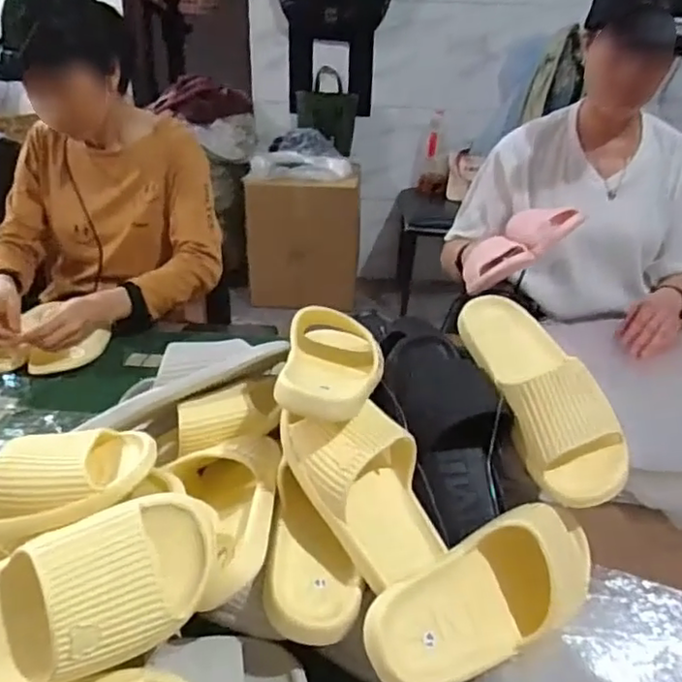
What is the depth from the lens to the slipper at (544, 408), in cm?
67.6
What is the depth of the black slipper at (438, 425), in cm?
66.6
